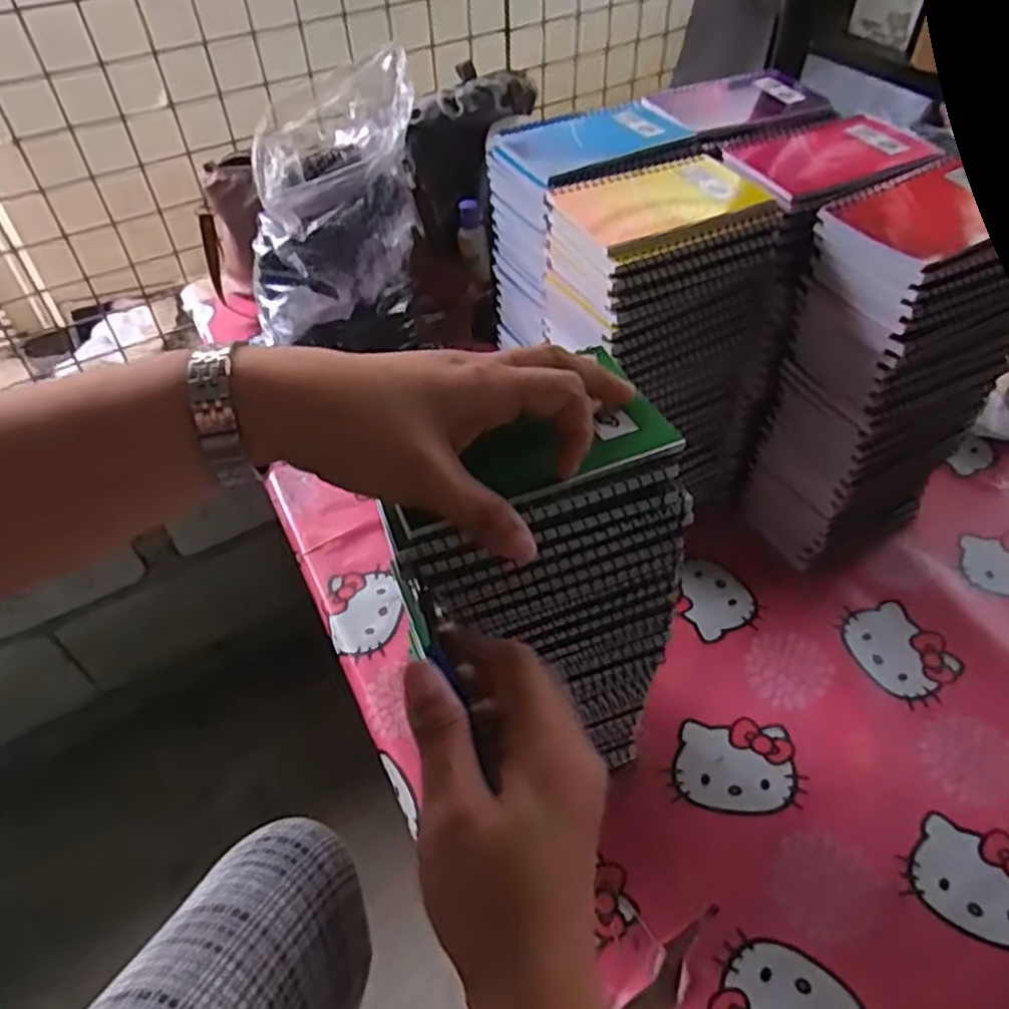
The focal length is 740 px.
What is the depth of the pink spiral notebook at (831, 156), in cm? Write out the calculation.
Endpoints: (722, 158), (941, 151)
Physical size ≈ 16.2 cm
Size in the image = sqrt((941 - 722)^2 + (158 - 151)^2) = 219 px
Depth = focal length * physical size / size in the image = 740 * 16.2 / 219 = 54.7 cm
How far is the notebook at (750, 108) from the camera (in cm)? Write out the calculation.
Endpoints: (644, 101), (832, 112)
Physical size ≈ 15.6 cm
Size in the image = sqrt((832 - 644)^2 + (112 - 101)^2) = 188 px
Depth = focal length * physical size / size in the image = 740 * 15.6 / 188 = 61.4 cm
